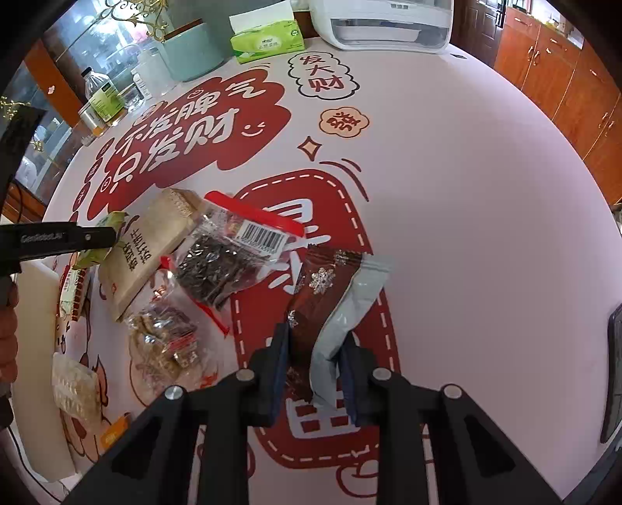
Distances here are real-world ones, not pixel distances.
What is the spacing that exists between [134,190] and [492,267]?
1.171 ft

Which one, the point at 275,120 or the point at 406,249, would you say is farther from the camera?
the point at 275,120

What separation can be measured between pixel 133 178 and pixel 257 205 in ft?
0.67

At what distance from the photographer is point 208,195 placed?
18.3 cm

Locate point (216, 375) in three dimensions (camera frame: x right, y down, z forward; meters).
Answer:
(-0.060, 0.069, 0.131)

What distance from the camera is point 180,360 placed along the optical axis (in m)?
0.12

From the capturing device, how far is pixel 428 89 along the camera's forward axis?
0.704ft

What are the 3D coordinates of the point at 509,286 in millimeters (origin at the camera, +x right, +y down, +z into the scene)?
(139, 14, 124)

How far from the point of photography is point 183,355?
123mm

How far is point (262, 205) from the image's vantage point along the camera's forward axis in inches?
6.77

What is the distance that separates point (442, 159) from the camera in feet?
0.55

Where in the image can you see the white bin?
[37, 350]

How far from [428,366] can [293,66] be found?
0.41 meters

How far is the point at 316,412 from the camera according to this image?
0.383ft

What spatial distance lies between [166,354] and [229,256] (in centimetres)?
7.4

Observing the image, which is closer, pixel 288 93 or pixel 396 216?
pixel 396 216

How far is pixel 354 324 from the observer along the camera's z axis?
0.10 m

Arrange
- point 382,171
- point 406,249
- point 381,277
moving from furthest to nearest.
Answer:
point 382,171
point 406,249
point 381,277
